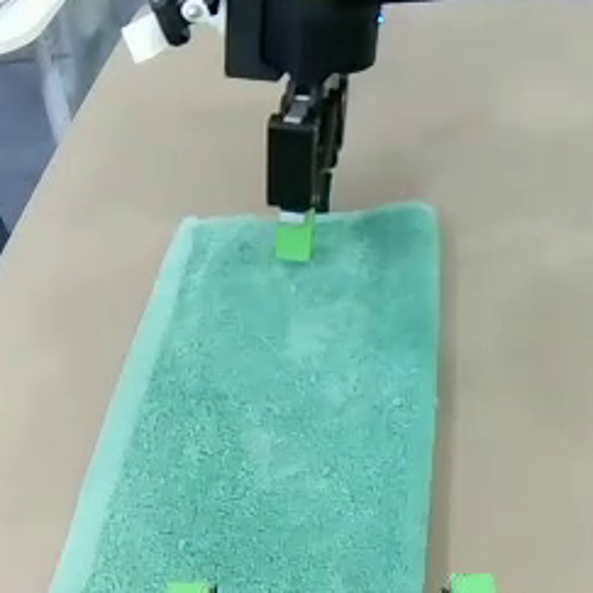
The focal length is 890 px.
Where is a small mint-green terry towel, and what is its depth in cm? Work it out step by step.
Pixel: (262, 464)
Edge pixels: (102, 435), (431, 458)
Apparent size = sqrt((431 - 102)^2 + (458 - 435)^2) = 330 px
Physical size: about 18.4 cm
Distance from the camera = focal length * physical size / apparent size = 890 * 18.4 / 330 = 49.6 cm
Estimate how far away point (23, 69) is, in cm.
275.5
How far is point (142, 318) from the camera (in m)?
0.56
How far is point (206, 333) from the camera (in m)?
0.54
